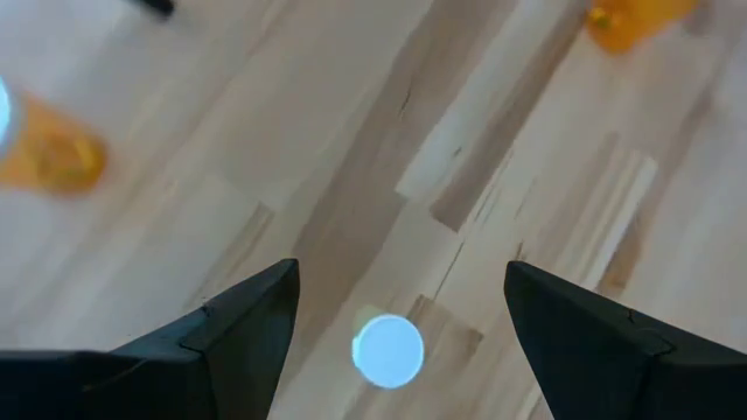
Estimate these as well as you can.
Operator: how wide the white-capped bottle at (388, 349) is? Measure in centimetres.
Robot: 4.0 cm.
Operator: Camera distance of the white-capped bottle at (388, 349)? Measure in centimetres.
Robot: 20.1 cm.
